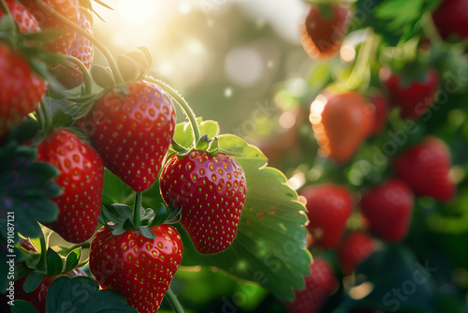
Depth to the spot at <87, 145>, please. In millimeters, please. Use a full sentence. The range from the camera to the spot at <87, 145> is 272 mm.
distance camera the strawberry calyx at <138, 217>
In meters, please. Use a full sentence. The distance between the lens and the strawberry calyx at <138, 217> is 0.295 m.
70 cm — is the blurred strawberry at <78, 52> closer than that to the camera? yes
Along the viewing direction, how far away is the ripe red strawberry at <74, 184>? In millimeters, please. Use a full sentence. Measured from the camera, the ripe red strawberry at <74, 184> is 265 mm away.
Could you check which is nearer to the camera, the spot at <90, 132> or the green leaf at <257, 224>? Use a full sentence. Of the spot at <90, 132> and the green leaf at <257, 224>, the camera is closer to the spot at <90, 132>.
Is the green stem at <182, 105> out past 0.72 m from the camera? no
